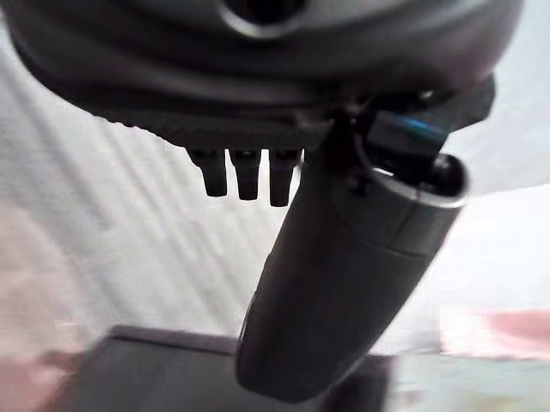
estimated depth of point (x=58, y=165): 56cm
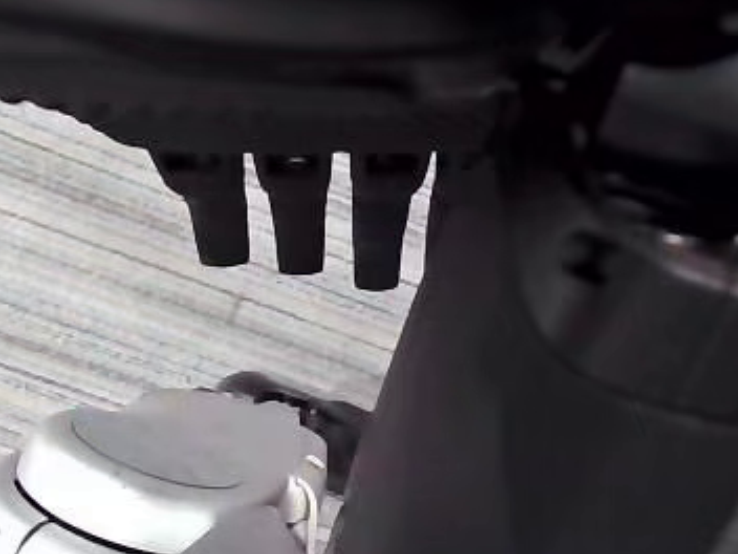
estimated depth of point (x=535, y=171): 6cm
